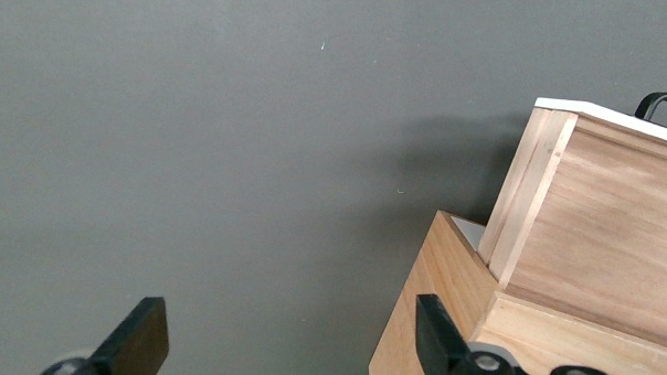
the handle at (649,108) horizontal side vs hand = Right.
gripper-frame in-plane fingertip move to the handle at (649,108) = Right: 29.7 centimetres, up: 9.1 centimetres.
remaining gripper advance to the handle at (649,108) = 21.5 centimetres.
